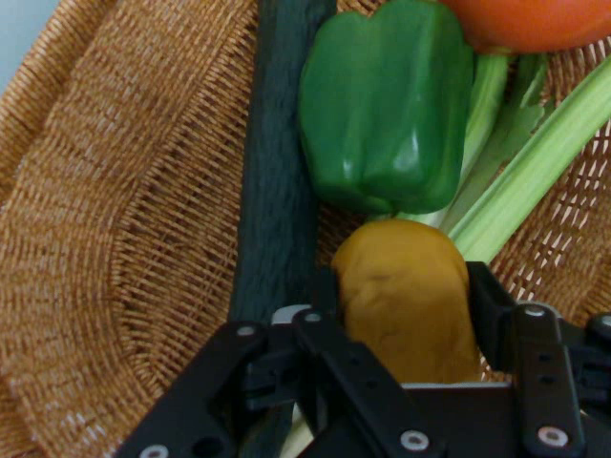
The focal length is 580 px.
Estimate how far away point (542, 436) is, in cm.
9.4
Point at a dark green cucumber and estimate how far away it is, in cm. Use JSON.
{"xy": [277, 171], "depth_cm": 24.2}
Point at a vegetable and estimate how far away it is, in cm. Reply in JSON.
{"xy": [407, 297], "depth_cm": 17.4}
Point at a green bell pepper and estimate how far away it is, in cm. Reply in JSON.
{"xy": [387, 106], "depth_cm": 22.0}
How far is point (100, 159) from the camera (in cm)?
29.4
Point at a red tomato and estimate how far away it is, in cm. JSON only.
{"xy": [524, 19], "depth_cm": 22.2}
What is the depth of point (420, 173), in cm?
22.0
